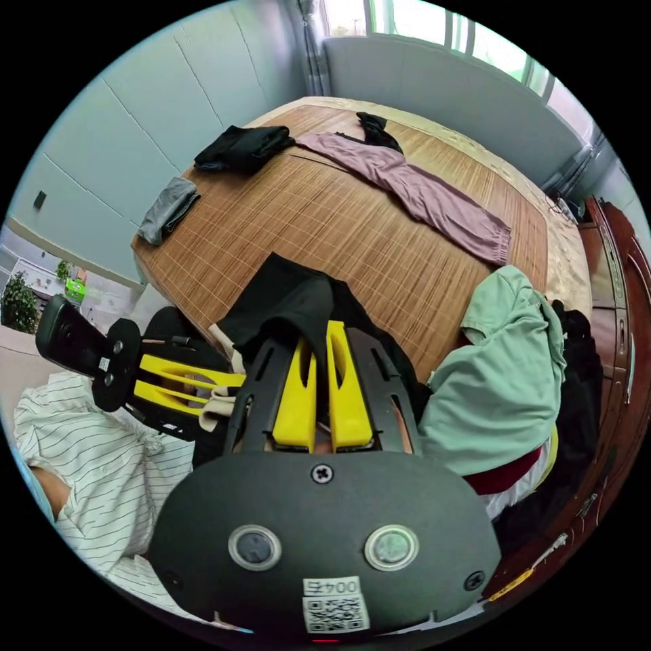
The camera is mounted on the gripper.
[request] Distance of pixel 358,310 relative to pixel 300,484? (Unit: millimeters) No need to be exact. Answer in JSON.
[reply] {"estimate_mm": 438}
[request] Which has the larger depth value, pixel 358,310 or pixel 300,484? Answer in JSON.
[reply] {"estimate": "pixel 358,310"}
